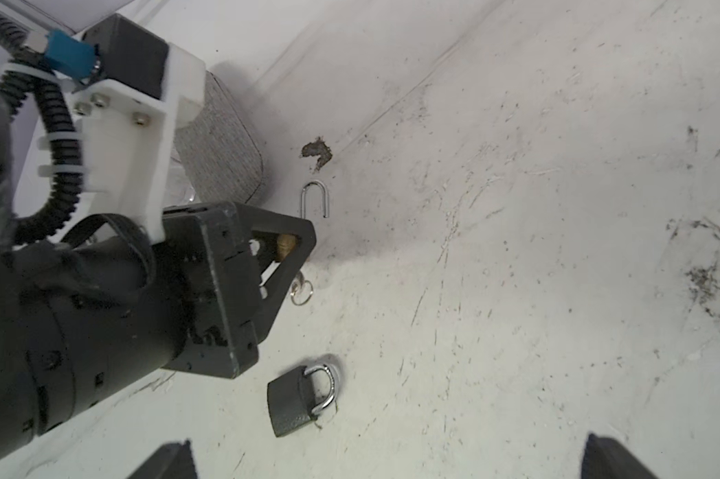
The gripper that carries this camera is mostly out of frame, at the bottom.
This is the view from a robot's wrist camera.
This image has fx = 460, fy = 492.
Q: need to line the fingers up with the padlock at pixel <296, 405>, which way, left or right? Format: JSON
A: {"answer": "left"}
Q: Along the approach vector, what's the offset from the TCP to the padlock at pixel <296, 405>? Give it in centimeters. Format: JSON
A: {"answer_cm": 13.6}
